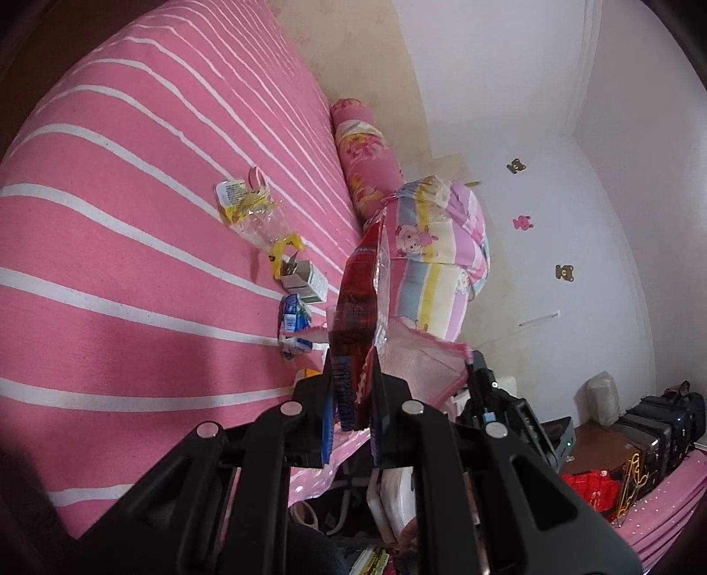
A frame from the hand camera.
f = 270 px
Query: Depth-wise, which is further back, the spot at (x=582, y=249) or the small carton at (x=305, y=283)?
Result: spot at (x=582, y=249)
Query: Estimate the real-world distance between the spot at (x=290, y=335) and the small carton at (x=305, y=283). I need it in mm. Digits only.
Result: 76
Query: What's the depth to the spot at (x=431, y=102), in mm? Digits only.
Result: 1573
